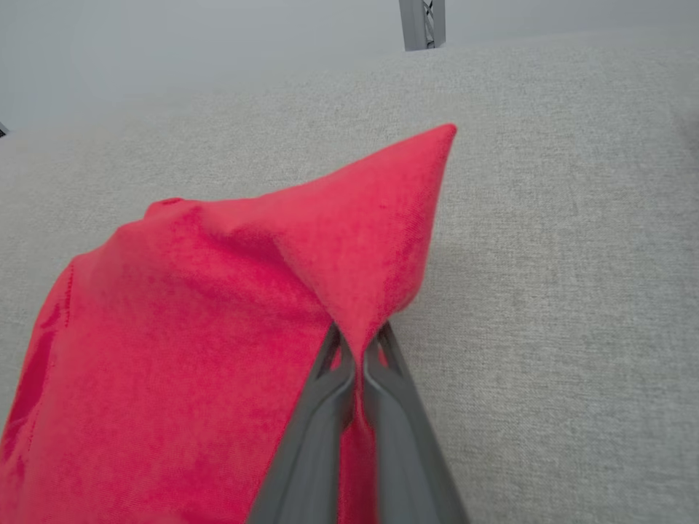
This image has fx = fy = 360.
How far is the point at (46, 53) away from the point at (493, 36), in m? The distance is about 0.803 m.
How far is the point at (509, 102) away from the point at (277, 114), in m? The distance is about 0.176 m.
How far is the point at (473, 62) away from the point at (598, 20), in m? The distance is about 0.370 m.
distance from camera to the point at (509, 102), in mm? Depth: 240 mm.
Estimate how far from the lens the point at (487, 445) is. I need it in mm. Roughly 126 mm from the viewpoint.
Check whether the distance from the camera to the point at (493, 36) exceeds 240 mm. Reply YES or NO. YES
